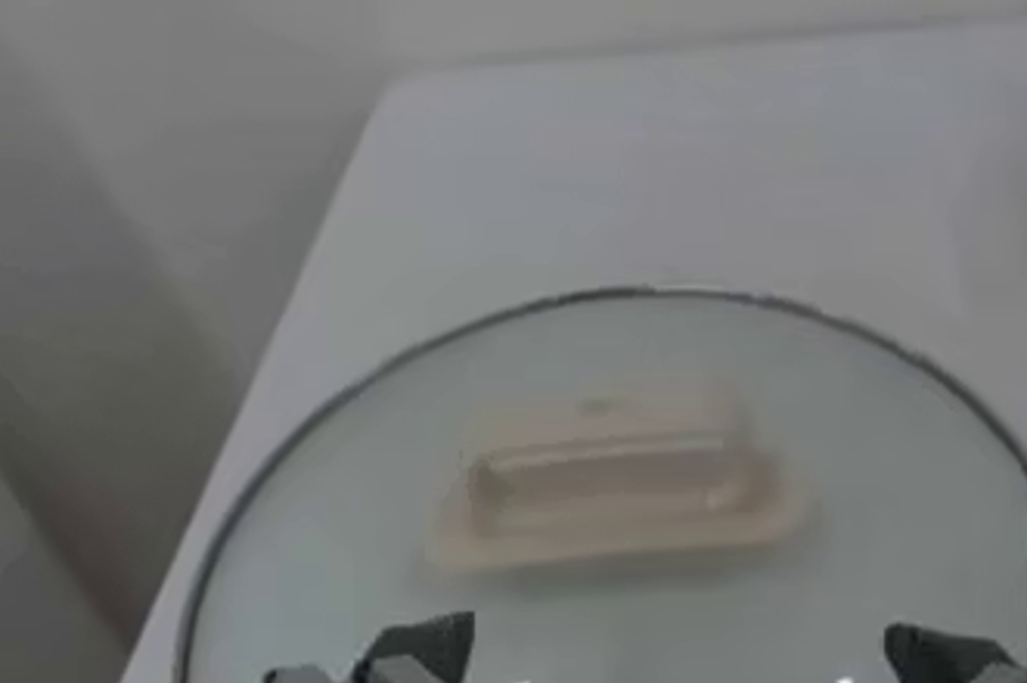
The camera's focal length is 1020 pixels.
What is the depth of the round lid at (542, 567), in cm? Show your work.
Actual span ≈ 28.1 cm
Endpoints: (177, 672), (1006, 434)
Apparent span = sqrt((1006 - 177)^2 + (672 - 434)^2) = 862 px
Depth = focal length * actual span / apparent span = 1020 * 28.1 / 862 = 33.3 cm
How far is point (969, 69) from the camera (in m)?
0.577
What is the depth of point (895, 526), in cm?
33.1
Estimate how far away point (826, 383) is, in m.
0.384
